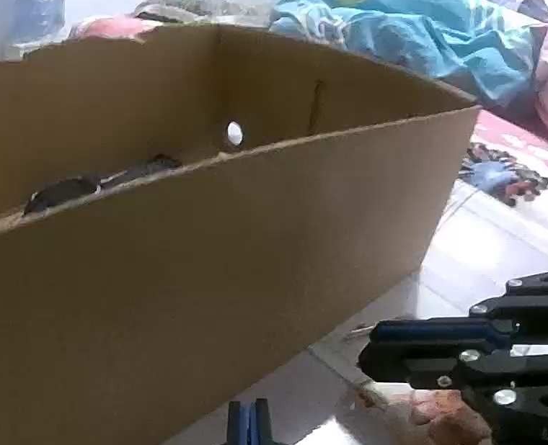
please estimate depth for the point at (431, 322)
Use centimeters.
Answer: 16.2 centimeters
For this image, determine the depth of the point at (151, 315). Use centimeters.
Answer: 10.5 centimeters
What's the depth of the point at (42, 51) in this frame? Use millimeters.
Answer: 239 millimeters
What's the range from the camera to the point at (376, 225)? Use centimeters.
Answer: 17.9 centimeters
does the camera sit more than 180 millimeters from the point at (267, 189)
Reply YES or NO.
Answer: NO
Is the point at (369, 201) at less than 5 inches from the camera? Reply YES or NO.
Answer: NO
